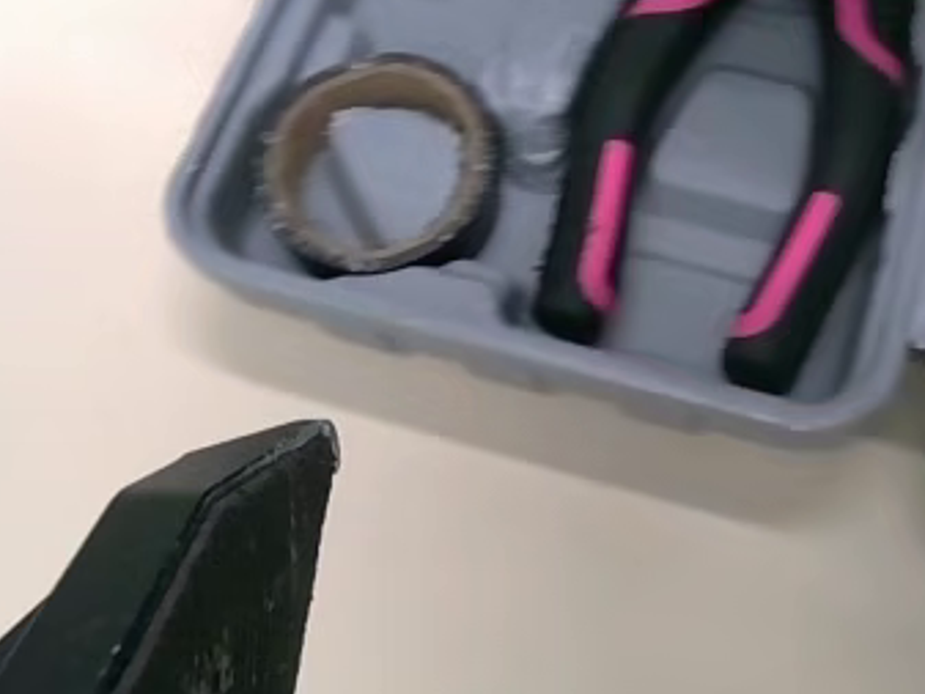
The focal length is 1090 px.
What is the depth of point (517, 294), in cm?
17.7
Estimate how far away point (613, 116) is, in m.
0.179
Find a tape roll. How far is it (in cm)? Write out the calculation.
Location: (306, 113)
Edges: (259, 183), (500, 147)
Apparent size = √((500 - 259)² + (183 - 147)²) = 244 px
True size ≈ 4.0 cm
Distance = focal length · true size / apparent size = 1090 · 4.0 / 244 = 17.9 cm
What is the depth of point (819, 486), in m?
0.174
